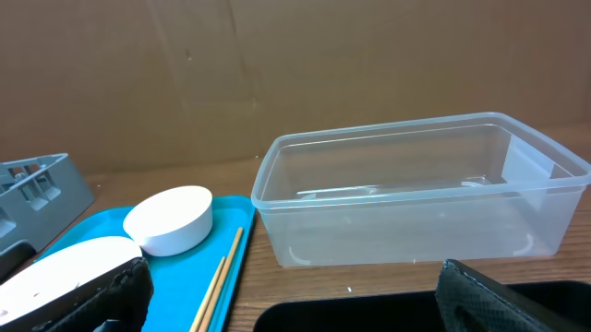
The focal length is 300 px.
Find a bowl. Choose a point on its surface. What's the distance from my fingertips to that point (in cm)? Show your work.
Where the fingertips would meet: pixel (292, 274), depth ≈ 9.5 cm
Bowl: pixel (171, 219), depth ≈ 38.9 cm
Ahead = object depth - fingertip depth = 38.9 - 9.5 = 29.4 cm
Right of the fingertips ≈ -15.8 cm
Down from the fingertips ≈ 3.7 cm
Distance = sqrt(ahead^2 + right^2 + down^2) = sqrt(29.4^2 + (-15.8)^2 + 3.7^2) = 33.6 cm
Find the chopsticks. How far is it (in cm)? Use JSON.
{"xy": [223, 278], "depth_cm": 33.8}
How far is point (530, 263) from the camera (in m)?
0.292
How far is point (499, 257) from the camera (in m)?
0.303
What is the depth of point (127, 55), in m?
0.575
